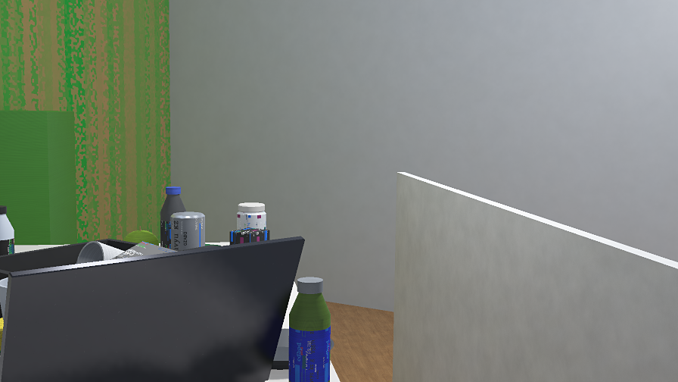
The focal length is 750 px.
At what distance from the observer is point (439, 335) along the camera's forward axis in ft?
5.165

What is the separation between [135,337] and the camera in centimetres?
73.8

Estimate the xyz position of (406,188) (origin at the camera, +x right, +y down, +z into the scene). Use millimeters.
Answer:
(165, -6, 1838)

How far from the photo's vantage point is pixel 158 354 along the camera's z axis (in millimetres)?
768

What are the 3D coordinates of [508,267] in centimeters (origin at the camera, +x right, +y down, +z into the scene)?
(26.9, 12.2, 120.1)

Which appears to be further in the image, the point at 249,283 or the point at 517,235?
the point at 517,235

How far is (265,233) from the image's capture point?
156.6 cm

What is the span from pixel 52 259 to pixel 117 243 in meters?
0.125

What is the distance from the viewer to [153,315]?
0.740 m

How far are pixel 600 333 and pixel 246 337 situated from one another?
0.426 meters

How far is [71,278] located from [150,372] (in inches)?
6.33

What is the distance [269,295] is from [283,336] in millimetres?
237

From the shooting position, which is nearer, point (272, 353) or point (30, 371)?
point (30, 371)

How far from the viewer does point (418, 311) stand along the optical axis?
1.733 metres

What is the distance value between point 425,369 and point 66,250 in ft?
2.647

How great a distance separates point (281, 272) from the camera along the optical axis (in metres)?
0.829

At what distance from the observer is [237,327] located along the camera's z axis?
2.704 ft

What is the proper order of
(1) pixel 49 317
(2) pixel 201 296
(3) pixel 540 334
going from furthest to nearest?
(3) pixel 540 334, (2) pixel 201 296, (1) pixel 49 317

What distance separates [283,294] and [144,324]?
0.554 feet

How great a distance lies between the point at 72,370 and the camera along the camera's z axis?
2.322ft

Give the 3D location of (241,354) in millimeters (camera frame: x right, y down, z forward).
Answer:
(-109, 183, 848)

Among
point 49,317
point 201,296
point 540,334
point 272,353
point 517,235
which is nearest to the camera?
point 49,317

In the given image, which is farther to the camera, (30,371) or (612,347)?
(612,347)
